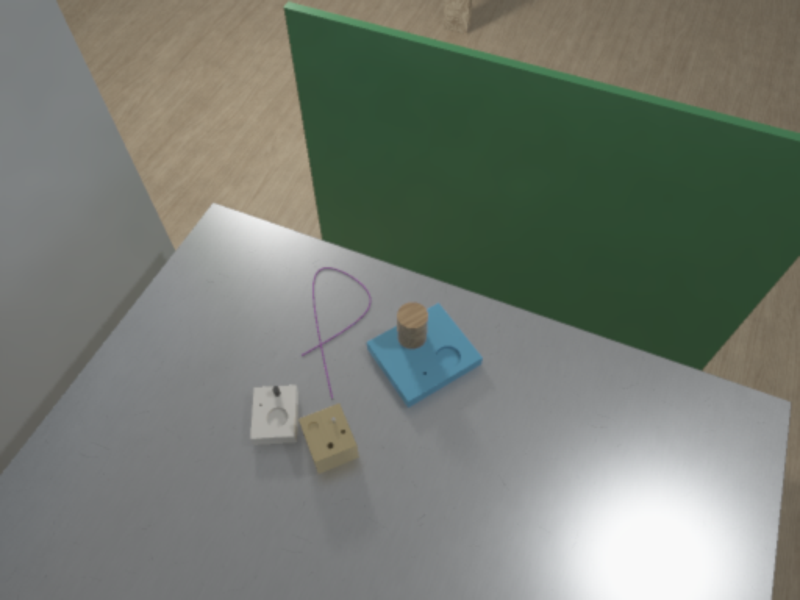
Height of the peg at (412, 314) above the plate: 6.4 cm
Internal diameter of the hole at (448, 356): 3.9 cm
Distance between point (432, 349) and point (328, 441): 22.1 cm
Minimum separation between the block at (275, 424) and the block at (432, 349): 12.8 cm
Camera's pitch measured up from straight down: 33°
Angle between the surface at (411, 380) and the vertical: 90°
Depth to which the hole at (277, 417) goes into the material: 0.7 cm
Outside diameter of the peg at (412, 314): 4.7 cm
